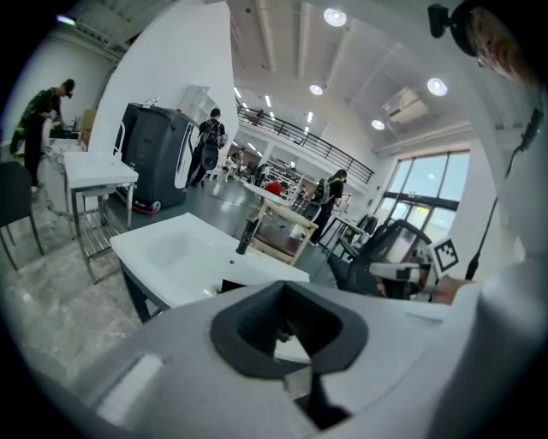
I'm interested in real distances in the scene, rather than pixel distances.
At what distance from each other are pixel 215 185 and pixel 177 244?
3.158 meters

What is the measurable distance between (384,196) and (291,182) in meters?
4.092

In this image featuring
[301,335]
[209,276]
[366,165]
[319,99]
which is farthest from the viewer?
[366,165]

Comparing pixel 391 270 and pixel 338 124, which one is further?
pixel 338 124

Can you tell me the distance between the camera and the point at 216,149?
2262mm

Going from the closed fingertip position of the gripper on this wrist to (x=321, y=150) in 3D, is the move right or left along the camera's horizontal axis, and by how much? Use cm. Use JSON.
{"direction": "right", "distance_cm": 176.9}

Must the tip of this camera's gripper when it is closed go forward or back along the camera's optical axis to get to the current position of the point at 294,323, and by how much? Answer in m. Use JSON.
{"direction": "back", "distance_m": 0.025}

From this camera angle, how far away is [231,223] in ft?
6.345

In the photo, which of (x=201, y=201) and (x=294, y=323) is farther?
(x=201, y=201)

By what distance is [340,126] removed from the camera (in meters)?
4.663

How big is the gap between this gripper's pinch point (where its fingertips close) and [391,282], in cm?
26.0

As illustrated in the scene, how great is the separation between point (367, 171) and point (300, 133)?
11.637 ft

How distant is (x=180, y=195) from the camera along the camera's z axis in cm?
142.3

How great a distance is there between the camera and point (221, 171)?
3.754 meters

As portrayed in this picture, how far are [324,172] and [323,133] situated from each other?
1766 millimetres

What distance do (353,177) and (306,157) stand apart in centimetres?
227.6

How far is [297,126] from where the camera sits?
5.137 metres

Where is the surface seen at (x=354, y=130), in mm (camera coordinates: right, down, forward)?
(3217, -3803, 4601)

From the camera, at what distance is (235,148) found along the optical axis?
5200 mm

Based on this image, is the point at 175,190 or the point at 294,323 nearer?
the point at 294,323

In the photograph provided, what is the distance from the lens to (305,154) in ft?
17.010

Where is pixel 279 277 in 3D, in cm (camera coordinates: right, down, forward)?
(-0.7, 25.7, 52.9)

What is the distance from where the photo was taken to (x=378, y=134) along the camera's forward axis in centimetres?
435.8

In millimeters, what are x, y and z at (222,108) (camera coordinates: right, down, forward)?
(-1467, -2721, 2501)

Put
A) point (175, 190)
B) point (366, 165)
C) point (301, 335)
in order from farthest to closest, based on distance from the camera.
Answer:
point (366, 165) → point (175, 190) → point (301, 335)

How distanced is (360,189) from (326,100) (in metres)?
4.136

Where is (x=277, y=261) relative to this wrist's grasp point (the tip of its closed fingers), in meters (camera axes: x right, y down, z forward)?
(-0.024, 0.164, 0.508)
